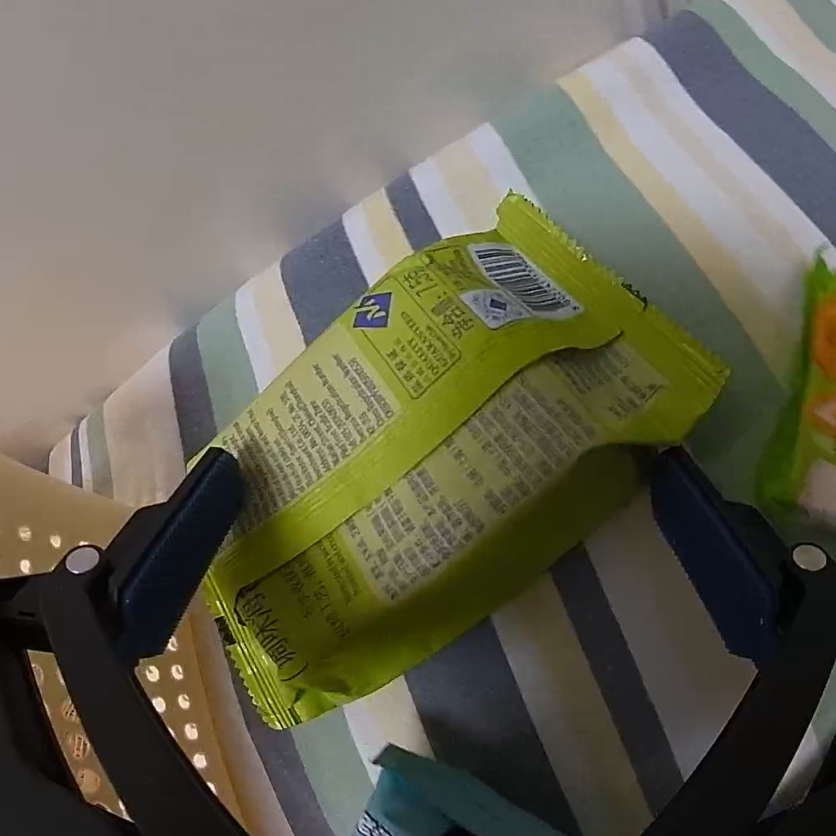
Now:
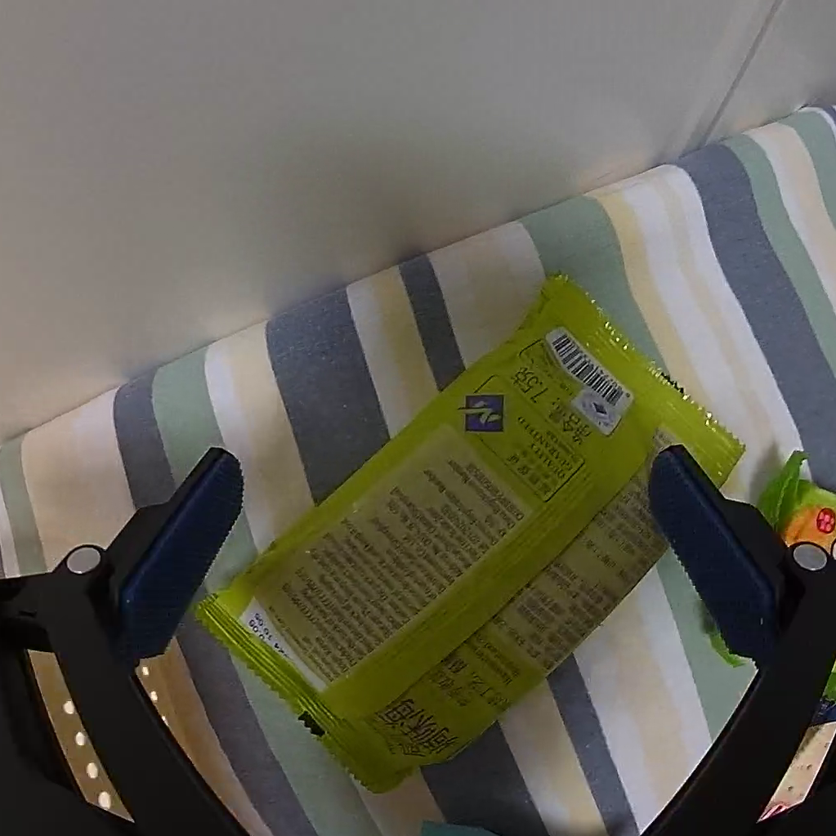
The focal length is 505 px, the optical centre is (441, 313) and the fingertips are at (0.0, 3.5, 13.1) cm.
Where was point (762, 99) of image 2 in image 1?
out of view
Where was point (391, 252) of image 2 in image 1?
[382, 172]
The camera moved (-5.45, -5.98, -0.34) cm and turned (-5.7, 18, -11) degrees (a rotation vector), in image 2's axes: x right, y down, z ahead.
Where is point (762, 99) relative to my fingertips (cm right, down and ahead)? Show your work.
Same point in image 1: out of view, so can't triangulate
Depth: about 19.1 cm
Right of the camera: about 15.5 cm
Down from the camera: about -10.3 cm
From the fingertips = (right, down, depth) - fingertips = (15.5, -10.3, 19.1) - (0.0, 3.5, 13.1) = (15.5, -13.8, 6.0) cm
If I closed now, would that point be between the fingertips? no
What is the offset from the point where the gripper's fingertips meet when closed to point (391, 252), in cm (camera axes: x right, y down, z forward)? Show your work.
Same point in image 1: (382, 172)
Lens distortion: small
With the camera's turn undone = (382, 172) rotated by (5.7, -18, 11) degrees = (243, 75)
Shift in y = 75 - 252 = -177 px
Pixels from centre = 75 - 313 = -238 px
Depth = (focal length * move down - pixels from centre * move ahead) / shift = (505 * (-5.98) - (-238) * (-0.34)) / (-177) = (-3019.9 - 80.92) / (-177) = -3100.82 / (-177) = 17.5 cm
Right of the camera = (x - centre x) * depth / focal length = (391 - 441) * 17.5 / 505 = -1.7 cm
Down from the camera = (y - centre y) * depth / focal length = (252 - 313) * 17.5 / 505 = -2.1 cm
From the fingertips = (right, down, depth) - fingertips = (-1.7, -2.1, 17.5) - (0.0, 3.5, 13.1) = (-1.7, -5.6, 4.4) cm
If I closed now, would that point be between the fingertips? no
